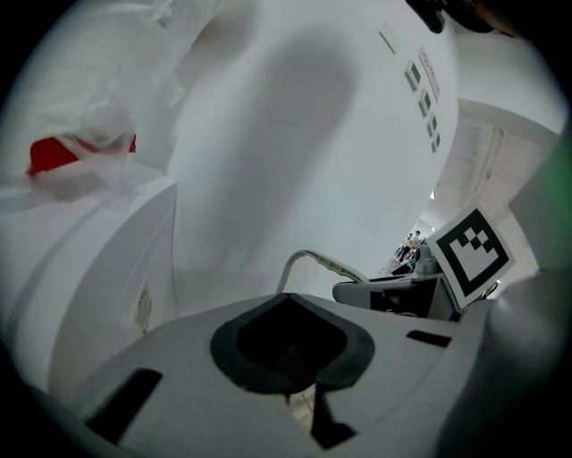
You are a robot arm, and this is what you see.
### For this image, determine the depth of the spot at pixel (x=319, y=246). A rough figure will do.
Around 43 cm

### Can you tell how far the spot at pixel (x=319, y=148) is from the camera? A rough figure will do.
Around 25 cm

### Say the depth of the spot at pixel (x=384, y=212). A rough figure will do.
Around 48 cm

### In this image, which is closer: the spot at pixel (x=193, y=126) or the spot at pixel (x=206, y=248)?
The spot at pixel (x=193, y=126)

